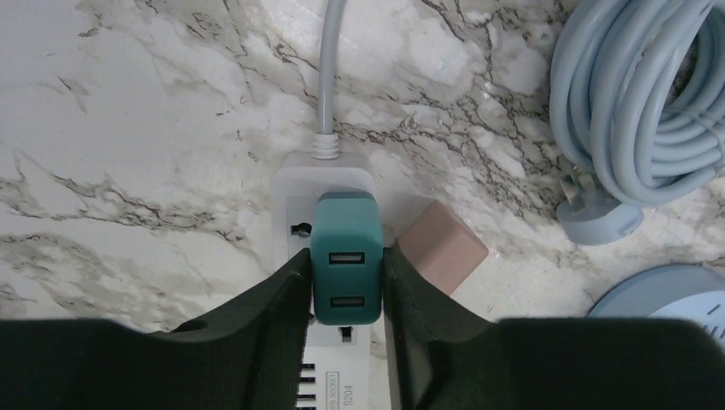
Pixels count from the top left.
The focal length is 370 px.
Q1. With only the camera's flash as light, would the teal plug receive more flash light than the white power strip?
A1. Yes.

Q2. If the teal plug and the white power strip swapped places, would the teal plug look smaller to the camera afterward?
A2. Yes.

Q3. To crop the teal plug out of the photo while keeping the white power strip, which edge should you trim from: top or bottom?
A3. Top.

